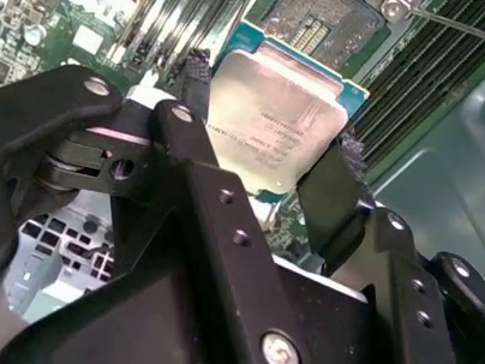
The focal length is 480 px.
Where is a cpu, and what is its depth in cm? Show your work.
Location: (282, 103)
Edge pixels: (212, 78), (323, 153)
Apparent span = √((323 − 212)² + (153 − 78)²) = 134 px
Actual span ≈ 4.3 cm
Distance from the camera = focal length × actual span / apparent span = 480 × 4.3 / 134 = 15.4 cm
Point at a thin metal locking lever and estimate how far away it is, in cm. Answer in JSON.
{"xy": [465, 27], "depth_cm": 21.1}
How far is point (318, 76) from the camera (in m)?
0.141
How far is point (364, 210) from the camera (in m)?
0.127
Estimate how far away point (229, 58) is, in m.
0.134
